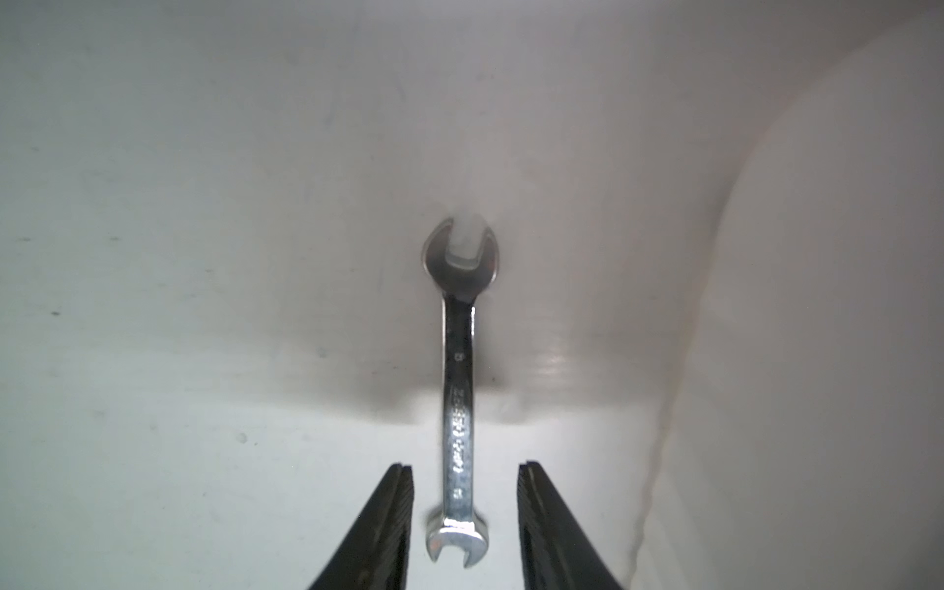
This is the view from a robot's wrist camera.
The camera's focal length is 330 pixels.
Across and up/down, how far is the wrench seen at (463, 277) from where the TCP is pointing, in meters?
Left 0.001 metres / up 0.051 metres.

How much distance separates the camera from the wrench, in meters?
0.088 metres.

